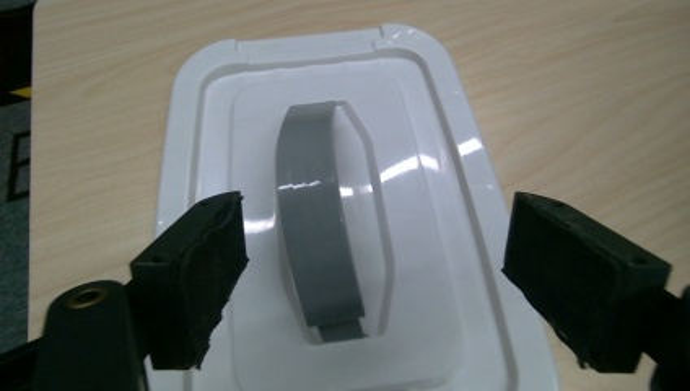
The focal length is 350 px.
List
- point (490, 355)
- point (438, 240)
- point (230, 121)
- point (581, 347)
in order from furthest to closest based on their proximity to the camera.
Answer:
point (230, 121)
point (438, 240)
point (490, 355)
point (581, 347)

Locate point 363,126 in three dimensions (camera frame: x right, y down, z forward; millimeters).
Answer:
(10, -39, 199)

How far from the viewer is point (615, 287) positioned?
0.06 m

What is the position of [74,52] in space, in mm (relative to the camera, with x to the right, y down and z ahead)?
(-180, -95, 232)

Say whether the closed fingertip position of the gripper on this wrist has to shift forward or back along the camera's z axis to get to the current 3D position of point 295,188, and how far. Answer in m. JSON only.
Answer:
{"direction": "forward", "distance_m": 0.025}

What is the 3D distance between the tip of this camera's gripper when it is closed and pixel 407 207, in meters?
0.07

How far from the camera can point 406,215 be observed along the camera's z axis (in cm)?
17.9

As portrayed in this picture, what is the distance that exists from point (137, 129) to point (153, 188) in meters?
0.04

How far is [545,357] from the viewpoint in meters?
0.16

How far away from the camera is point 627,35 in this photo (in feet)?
0.79

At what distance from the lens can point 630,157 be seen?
200 millimetres

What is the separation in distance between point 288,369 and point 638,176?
21.0 centimetres

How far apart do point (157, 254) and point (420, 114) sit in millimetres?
168

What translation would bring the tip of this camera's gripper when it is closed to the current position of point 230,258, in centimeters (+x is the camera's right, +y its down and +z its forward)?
(-3.7, 0.8, -2.8)

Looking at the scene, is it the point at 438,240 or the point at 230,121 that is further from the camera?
the point at 230,121

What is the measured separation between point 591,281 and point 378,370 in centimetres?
10.3

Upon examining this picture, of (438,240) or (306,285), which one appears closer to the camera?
(306,285)

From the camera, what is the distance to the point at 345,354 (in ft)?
0.49

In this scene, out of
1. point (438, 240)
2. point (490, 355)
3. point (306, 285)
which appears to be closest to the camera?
point (306, 285)

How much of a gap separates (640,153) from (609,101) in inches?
1.49

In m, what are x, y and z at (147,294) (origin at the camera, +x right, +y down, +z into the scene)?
(-0.037, 0.018, 0.066)

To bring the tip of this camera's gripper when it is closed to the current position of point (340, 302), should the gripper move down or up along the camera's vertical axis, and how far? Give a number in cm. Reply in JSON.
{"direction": "down", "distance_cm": 3.4}

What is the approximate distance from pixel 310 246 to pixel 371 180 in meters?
0.06

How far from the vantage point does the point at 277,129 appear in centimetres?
19.7

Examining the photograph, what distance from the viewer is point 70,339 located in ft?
0.17

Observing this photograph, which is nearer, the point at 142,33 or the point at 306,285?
the point at 306,285

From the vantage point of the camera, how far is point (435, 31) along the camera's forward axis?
241 millimetres
